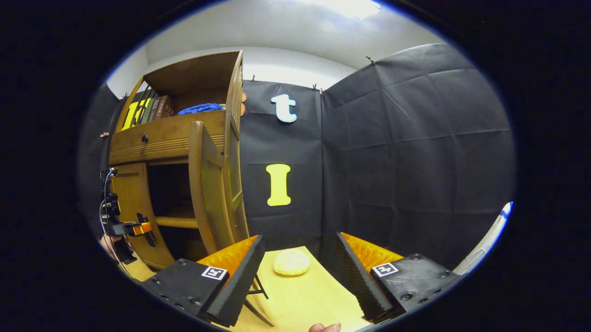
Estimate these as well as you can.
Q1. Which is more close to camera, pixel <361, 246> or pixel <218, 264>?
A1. pixel <218, 264>

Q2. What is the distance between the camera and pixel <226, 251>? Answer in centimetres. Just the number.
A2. 9.5

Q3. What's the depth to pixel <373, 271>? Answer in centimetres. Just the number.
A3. 5.6

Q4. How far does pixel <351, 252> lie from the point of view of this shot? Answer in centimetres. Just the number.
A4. 9.0

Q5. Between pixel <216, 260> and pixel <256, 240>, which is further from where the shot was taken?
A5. pixel <256, 240>

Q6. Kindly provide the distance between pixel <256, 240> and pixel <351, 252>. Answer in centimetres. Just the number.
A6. 9.1

